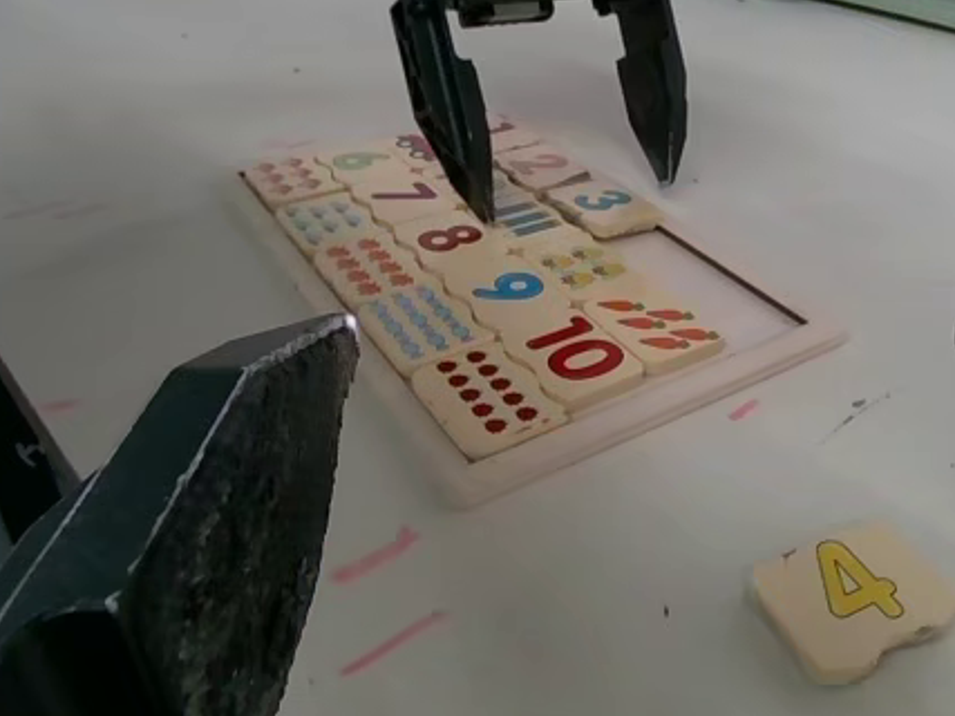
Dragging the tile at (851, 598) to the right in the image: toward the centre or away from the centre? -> away from the centre
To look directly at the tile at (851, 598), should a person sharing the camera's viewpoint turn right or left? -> right
